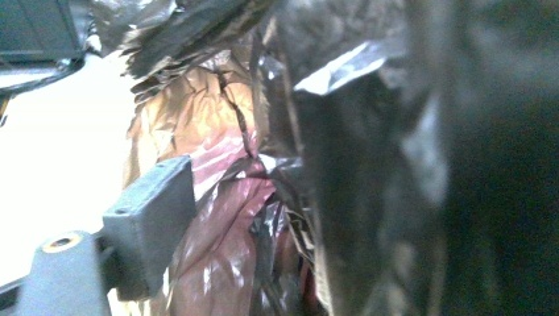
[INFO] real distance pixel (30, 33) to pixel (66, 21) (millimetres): 149
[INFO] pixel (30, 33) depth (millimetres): 1178
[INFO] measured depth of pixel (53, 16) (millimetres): 1159
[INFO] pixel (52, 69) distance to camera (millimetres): 1311
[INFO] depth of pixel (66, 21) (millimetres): 1188
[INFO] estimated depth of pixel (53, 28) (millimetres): 1193
